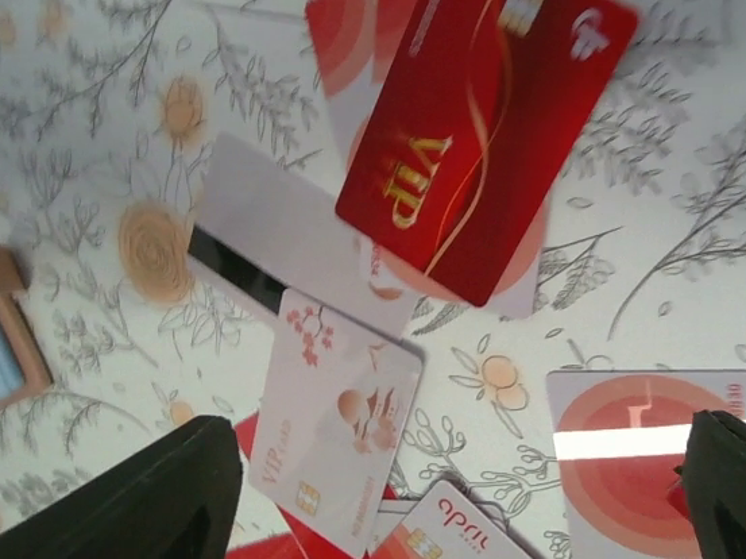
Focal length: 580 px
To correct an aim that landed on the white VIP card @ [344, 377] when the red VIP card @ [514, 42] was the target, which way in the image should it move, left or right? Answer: right
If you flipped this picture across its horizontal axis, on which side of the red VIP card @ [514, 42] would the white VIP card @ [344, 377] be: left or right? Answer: left
